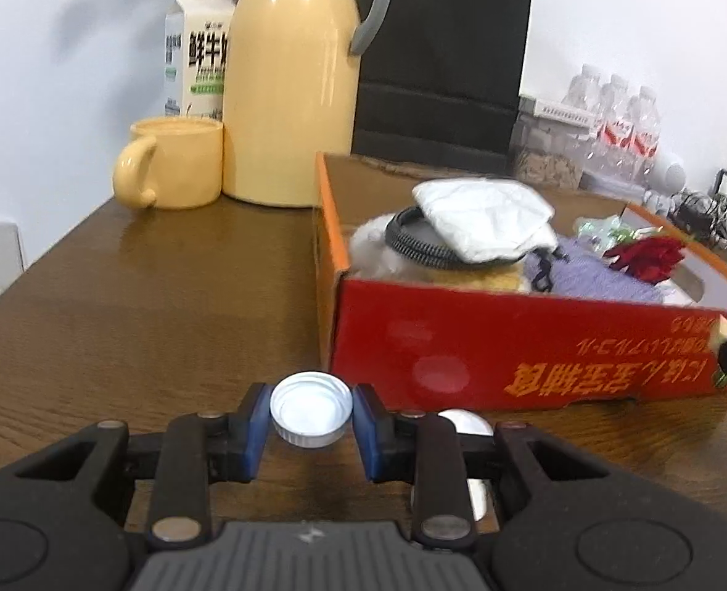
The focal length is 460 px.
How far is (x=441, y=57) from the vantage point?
1.693 ft

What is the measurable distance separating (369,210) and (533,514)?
0.35 metres

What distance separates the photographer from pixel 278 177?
0.43 m

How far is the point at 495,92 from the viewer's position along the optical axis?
534 millimetres

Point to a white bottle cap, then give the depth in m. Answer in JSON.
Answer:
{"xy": [311, 411], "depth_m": 0.139}

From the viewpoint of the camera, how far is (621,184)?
59.2 cm

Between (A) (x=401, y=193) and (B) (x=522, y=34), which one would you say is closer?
(A) (x=401, y=193)

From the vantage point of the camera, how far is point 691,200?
0.68 m

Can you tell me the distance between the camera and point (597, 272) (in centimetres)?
28.1

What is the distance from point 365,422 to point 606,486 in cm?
6.5

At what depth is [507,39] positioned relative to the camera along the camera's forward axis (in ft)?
1.64

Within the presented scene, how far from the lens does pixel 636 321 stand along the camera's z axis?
0.656 ft

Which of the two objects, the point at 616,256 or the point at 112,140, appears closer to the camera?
the point at 616,256

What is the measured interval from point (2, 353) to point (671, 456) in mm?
372

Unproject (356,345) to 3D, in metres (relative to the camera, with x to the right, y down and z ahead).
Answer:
(-0.003, 0.020, 0.186)

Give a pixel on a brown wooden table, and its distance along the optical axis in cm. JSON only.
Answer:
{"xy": [168, 295], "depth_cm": 27.4}

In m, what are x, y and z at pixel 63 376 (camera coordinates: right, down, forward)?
(-0.148, 0.042, 0.192)

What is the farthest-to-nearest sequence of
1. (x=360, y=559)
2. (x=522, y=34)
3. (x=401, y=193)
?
(x=522, y=34) > (x=401, y=193) > (x=360, y=559)

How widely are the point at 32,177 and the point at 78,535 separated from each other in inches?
32.77
